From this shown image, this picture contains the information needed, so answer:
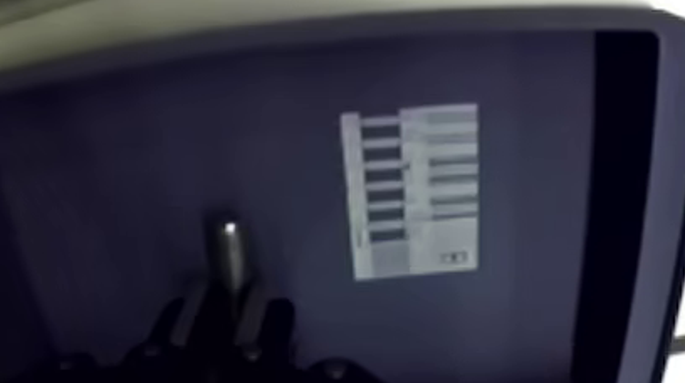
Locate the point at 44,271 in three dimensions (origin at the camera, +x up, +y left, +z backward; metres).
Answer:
(-0.024, 0.093, -0.185)

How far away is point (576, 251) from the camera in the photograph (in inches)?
7.21

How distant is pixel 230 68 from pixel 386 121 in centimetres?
4.3

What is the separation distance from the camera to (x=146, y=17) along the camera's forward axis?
16.1 centimetres

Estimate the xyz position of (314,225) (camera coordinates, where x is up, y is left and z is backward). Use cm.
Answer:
(-1.0, 0.8, -17.9)

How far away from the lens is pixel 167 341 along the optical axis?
145 millimetres

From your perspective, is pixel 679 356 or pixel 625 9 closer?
pixel 625 9

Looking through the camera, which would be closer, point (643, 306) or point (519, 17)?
point (519, 17)

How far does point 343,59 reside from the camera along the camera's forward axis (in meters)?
0.16

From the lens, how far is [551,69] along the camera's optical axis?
162 millimetres

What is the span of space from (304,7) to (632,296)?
0.389ft

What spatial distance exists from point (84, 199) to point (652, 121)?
155 millimetres

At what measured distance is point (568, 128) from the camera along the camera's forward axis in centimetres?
16.8

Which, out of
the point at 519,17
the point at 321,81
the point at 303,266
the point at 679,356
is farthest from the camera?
the point at 679,356

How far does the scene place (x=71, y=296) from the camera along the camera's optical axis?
0.19 metres

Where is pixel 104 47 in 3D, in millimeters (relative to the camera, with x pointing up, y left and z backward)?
(39, 63, -161)

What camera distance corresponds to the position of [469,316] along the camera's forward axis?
192 millimetres

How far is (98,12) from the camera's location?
160mm

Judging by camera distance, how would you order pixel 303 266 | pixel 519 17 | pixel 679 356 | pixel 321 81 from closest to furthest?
pixel 519 17
pixel 321 81
pixel 303 266
pixel 679 356

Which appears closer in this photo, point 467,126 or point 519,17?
point 519,17

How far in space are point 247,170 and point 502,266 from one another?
79 mm

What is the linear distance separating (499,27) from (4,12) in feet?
0.44

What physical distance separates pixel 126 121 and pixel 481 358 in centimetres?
13.0
